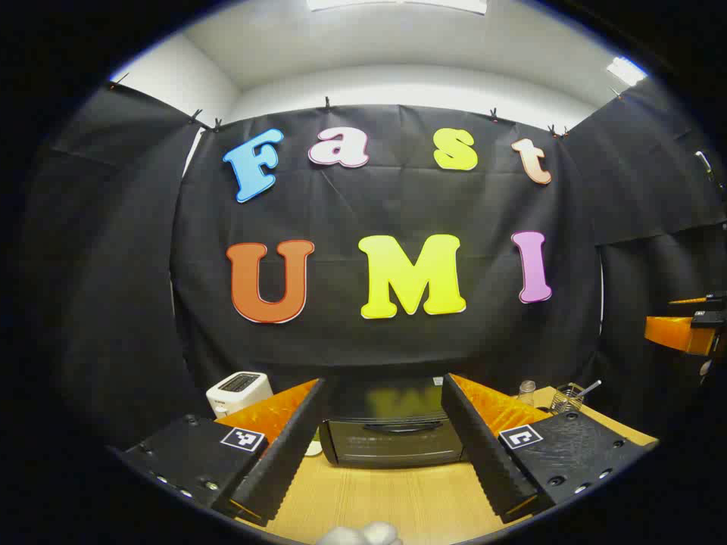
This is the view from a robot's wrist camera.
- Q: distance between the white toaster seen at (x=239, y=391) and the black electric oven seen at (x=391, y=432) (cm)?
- 40.2 centimetres
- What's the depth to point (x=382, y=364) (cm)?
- 67.5 centimetres
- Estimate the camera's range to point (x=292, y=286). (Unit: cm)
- 73.3 centimetres
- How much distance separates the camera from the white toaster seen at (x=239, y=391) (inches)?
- 19.1 inches
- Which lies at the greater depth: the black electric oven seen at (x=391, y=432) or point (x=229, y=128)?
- point (x=229, y=128)
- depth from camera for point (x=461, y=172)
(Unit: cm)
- 79.2 centimetres
